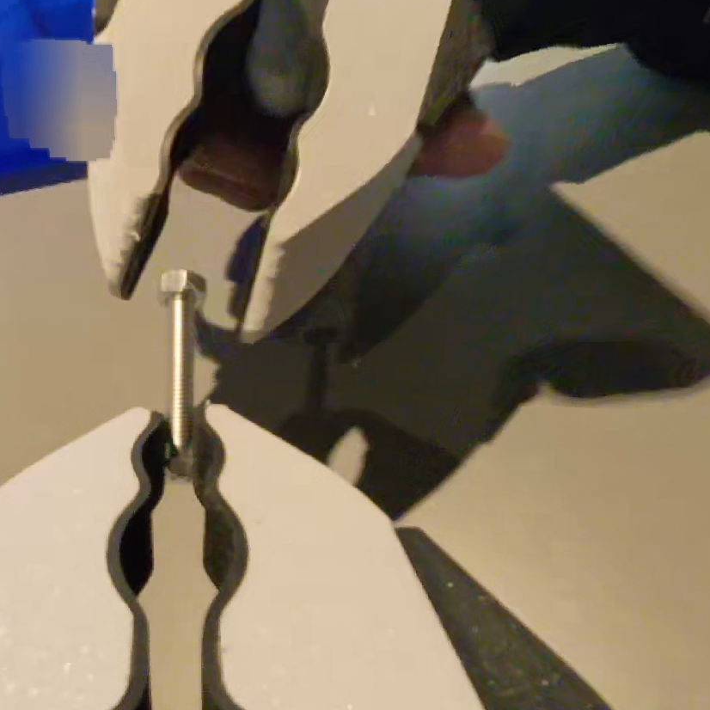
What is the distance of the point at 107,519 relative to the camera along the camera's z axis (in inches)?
3.54

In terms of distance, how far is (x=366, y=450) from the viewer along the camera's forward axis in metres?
0.215

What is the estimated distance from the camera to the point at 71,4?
0.341 m

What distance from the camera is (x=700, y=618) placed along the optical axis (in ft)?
0.548

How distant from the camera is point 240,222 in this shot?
32.0cm

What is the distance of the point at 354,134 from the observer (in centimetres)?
16.2

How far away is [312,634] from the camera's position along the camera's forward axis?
0.078 metres

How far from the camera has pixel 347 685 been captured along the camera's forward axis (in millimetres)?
72

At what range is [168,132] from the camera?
0.150 meters
